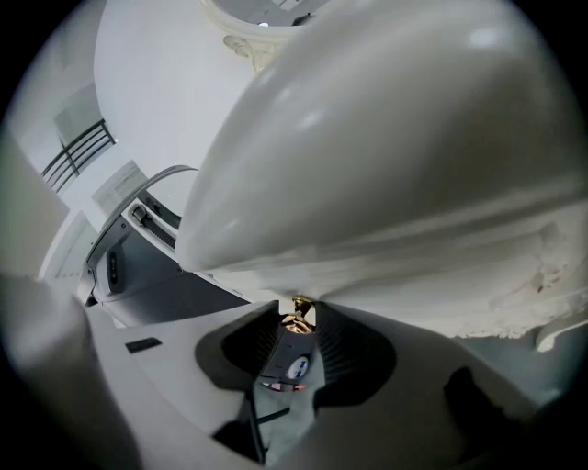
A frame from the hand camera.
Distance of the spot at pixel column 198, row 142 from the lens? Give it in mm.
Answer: 528
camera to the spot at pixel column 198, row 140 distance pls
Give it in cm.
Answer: 51.7
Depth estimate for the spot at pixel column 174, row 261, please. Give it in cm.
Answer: 34.9
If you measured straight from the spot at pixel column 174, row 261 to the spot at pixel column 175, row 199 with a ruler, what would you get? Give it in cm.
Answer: 20.9
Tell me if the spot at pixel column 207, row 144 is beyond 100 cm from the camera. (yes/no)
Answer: No
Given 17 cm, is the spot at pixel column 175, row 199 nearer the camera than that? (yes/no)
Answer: No
